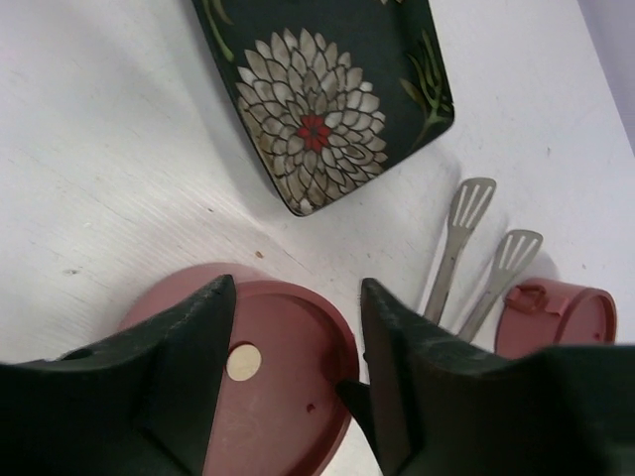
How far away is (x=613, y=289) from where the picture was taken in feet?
2.110

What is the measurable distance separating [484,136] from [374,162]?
17.6 cm

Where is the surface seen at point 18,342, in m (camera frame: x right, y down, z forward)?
(-0.163, 0.056, 0.215)

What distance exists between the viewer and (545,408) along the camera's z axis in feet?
0.124

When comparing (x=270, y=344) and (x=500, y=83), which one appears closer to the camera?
(x=270, y=344)

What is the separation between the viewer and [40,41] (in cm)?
20.5

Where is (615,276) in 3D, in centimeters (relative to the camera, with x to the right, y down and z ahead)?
(50.9, 5.7, 64.2)

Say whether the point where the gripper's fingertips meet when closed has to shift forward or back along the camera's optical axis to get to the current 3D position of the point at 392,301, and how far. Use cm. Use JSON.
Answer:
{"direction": "back", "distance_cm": 3.5}

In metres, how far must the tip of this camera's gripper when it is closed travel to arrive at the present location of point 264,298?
0.078

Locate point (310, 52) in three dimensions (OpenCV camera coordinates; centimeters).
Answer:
(0.0, -13.7, 28.1)

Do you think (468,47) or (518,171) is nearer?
(468,47)

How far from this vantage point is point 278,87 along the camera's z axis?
27.0cm

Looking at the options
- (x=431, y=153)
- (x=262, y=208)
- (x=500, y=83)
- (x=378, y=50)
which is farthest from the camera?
(x=500, y=83)

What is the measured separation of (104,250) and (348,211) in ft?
0.608

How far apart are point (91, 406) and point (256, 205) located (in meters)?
0.233

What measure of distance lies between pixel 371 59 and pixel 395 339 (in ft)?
0.920

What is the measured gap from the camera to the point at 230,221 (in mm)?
274

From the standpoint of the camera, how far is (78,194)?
0.731 feet

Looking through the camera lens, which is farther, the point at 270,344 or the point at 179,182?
the point at 179,182

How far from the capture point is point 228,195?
27.1 centimetres

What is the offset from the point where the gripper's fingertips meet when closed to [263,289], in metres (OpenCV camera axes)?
(-0.020, 0.009, 0.064)

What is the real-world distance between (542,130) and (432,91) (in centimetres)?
22.3

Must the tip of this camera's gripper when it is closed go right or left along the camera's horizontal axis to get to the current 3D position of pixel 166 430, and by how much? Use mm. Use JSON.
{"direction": "left", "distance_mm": 26}

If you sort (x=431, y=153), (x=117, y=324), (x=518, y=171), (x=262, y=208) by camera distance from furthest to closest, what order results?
1. (x=518, y=171)
2. (x=431, y=153)
3. (x=262, y=208)
4. (x=117, y=324)

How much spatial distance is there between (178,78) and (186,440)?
8.60 inches

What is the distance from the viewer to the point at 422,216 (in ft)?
1.235

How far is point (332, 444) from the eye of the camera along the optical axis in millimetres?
259
